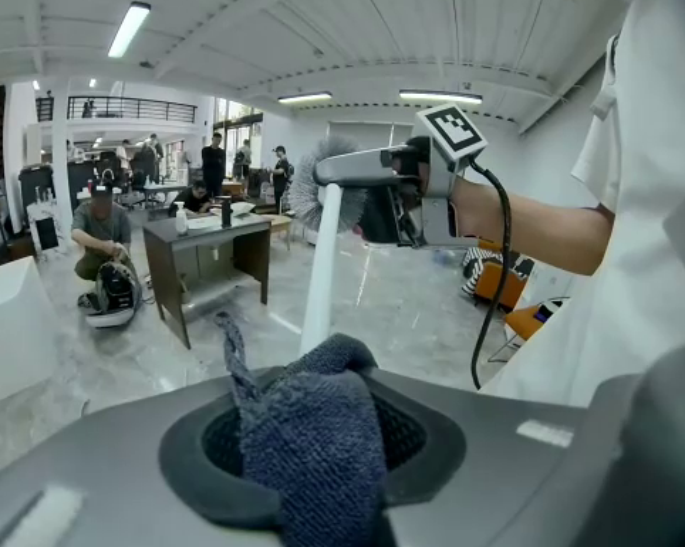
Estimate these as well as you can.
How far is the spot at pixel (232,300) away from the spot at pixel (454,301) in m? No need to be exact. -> 2.4
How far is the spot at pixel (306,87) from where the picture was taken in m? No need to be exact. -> 3.3
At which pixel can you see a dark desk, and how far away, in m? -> (205,253), 1.5 m
